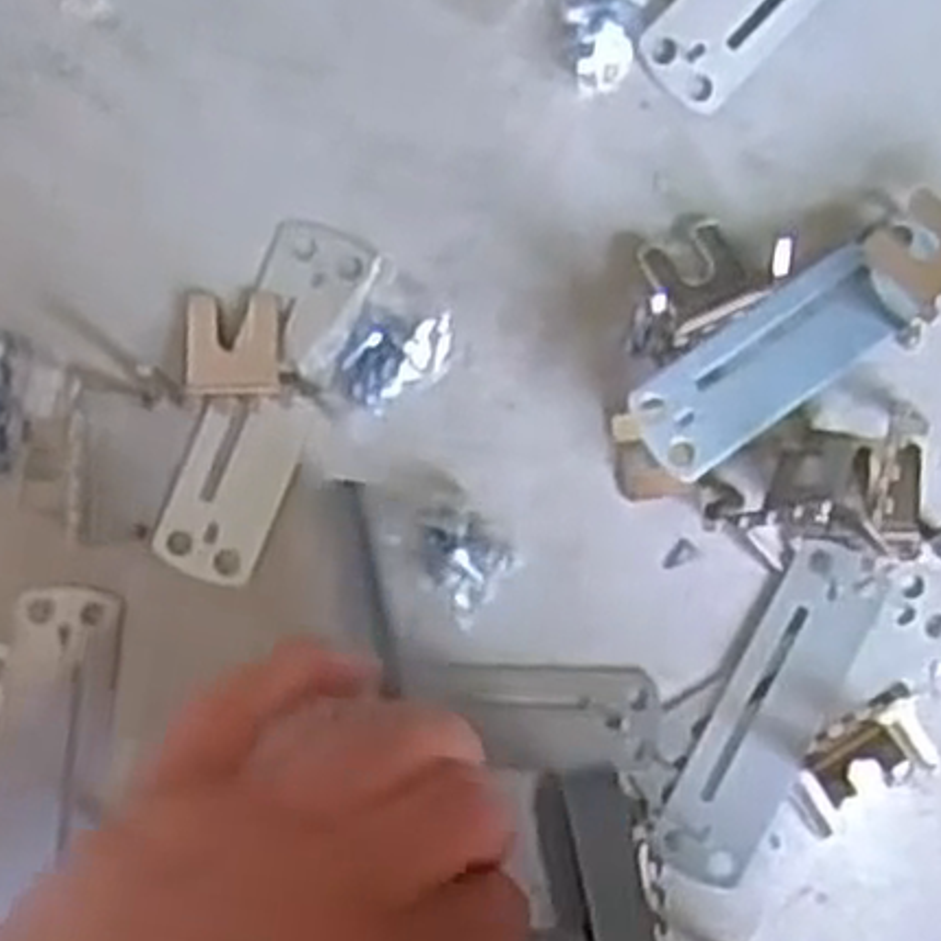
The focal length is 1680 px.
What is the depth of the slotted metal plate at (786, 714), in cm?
44.9
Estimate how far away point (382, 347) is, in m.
0.435
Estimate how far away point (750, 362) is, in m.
0.428
